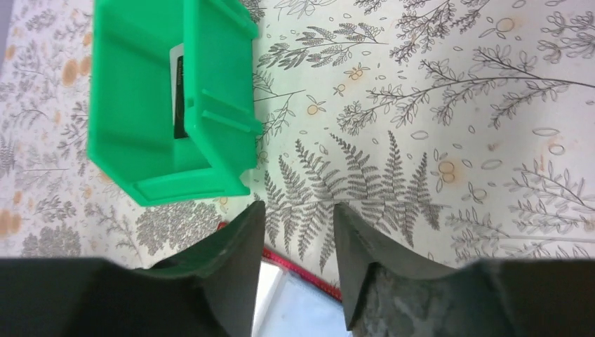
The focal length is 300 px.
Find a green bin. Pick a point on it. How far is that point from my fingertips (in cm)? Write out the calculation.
Where the fingertips would meet: pixel (298, 209), depth ~ 14.9 cm
Green bin: pixel (139, 33), depth ~ 28.4 cm
Forward = object depth - fingertip depth = 28.4 - 14.9 = 13.5 cm
Right of the fingertips ~ -15.1 cm
Down from the fingertips ~ -14.9 cm
Total distance = sqrt(forward**2 + right**2 + down**2) = sqrt(13.5**2 + (-15.1)**2 + (-14.9)**2) = 25.1 cm
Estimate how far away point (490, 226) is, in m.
0.176
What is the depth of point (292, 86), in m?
0.250
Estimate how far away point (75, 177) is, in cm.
39.0
